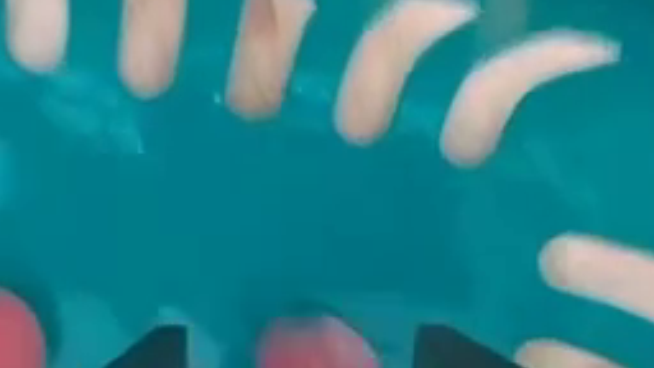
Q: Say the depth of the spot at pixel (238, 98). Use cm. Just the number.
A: 19.4
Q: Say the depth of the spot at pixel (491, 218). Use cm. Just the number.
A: 20.1
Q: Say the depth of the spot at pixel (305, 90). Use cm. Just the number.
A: 19.6
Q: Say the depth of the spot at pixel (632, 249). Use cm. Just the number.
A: 18.5
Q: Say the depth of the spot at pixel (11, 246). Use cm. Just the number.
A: 19.1
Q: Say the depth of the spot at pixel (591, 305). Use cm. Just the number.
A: 19.8
